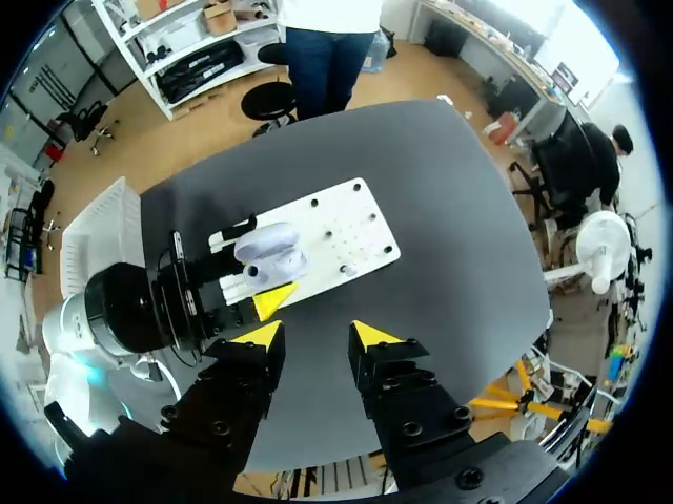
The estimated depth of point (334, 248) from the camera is 35.7 centimeters.
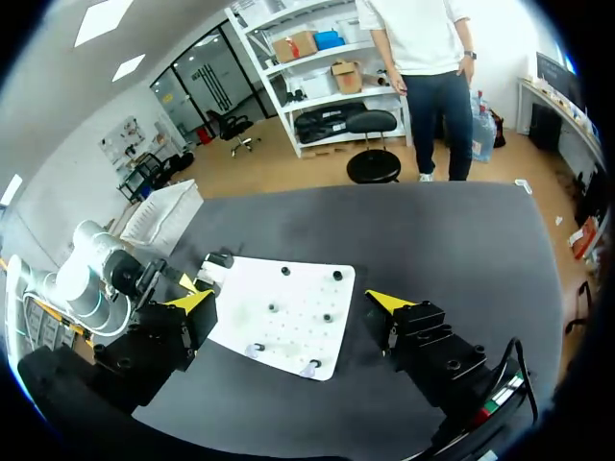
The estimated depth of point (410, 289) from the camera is 22.1 centimeters.
